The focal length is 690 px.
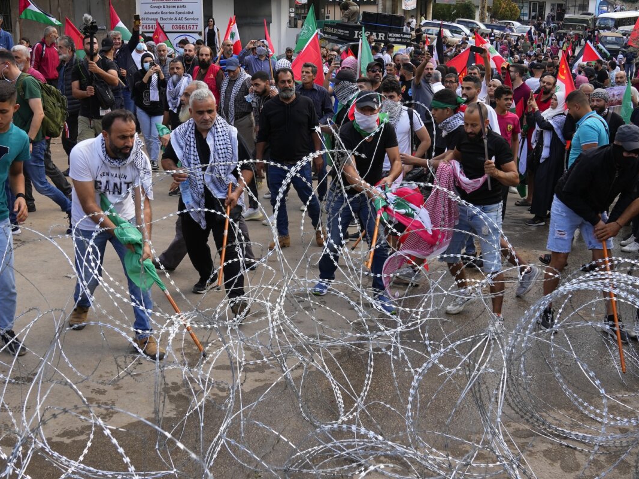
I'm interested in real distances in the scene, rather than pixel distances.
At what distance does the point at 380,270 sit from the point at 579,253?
309 centimetres

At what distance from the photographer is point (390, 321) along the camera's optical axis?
18.7ft

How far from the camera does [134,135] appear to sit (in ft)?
15.5

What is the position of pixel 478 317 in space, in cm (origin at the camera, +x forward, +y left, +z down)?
(586, -134, 66)

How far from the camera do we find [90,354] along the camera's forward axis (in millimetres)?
4896

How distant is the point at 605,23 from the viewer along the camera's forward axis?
157 feet

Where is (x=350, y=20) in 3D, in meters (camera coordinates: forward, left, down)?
(23.43, -1.03, -7.40)

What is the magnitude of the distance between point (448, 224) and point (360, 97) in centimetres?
133

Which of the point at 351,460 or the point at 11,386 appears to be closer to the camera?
the point at 351,460

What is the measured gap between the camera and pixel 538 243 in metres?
8.14

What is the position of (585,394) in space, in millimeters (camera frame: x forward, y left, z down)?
(4652, -1783, 1036)

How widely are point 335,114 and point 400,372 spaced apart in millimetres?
4174

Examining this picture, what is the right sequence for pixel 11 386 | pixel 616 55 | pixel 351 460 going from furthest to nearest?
1. pixel 616 55
2. pixel 11 386
3. pixel 351 460

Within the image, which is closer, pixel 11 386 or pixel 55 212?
pixel 11 386

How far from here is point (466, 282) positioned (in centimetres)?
592

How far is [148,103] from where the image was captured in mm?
10053

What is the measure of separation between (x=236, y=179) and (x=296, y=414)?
7.53ft

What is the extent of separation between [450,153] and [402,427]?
2738mm

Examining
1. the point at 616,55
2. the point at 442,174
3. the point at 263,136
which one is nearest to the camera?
the point at 442,174

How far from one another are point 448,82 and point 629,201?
4.98 meters

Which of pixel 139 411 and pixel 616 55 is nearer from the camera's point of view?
pixel 139 411

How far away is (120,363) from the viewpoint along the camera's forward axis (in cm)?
479

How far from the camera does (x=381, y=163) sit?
20.1ft
